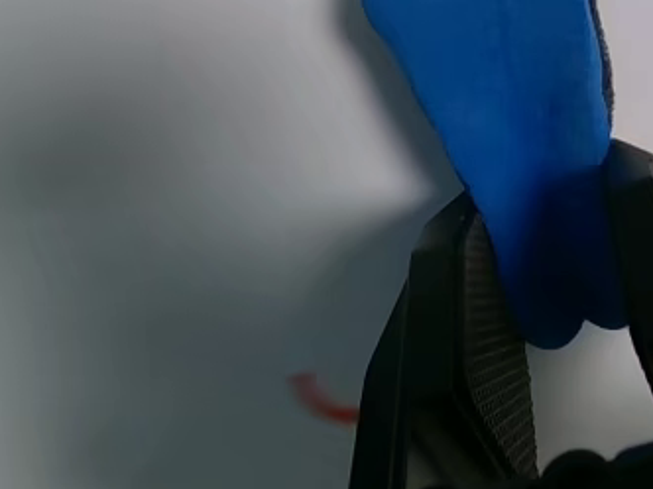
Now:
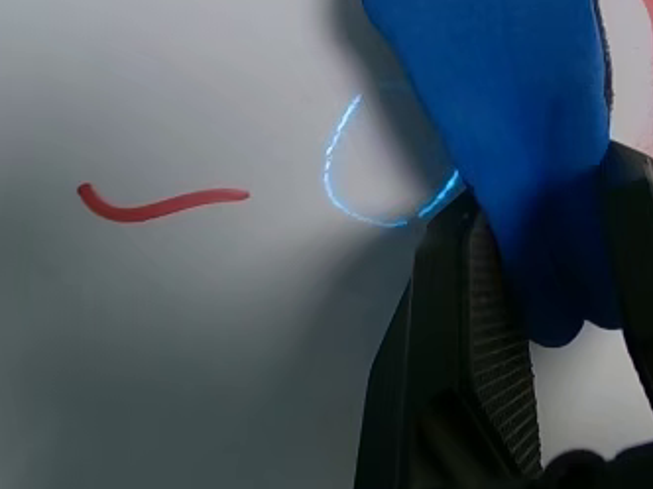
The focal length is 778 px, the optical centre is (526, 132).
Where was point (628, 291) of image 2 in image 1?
on the gripper
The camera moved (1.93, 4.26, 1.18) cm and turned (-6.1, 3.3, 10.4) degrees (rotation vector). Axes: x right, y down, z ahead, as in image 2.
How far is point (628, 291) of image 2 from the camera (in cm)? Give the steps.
Match in image 1: it moves with the camera, so can't triangulate
Depth by eye: about 9.6 cm
